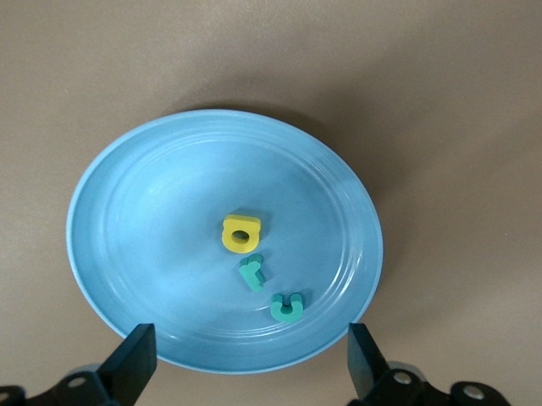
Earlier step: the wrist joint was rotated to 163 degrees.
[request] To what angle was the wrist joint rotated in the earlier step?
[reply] The wrist joint was rotated to 163 degrees.
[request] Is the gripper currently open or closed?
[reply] The gripper is open.
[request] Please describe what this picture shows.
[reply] The picture shows a round blue plate on a plain brownish surface, holding one yellow piece and two teal pieces, with two black gripper fingers at the lower edge.
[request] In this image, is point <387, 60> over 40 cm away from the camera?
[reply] No.
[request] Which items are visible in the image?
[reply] Blue plate, yellow piece, two teal pieces, black gripper fingers
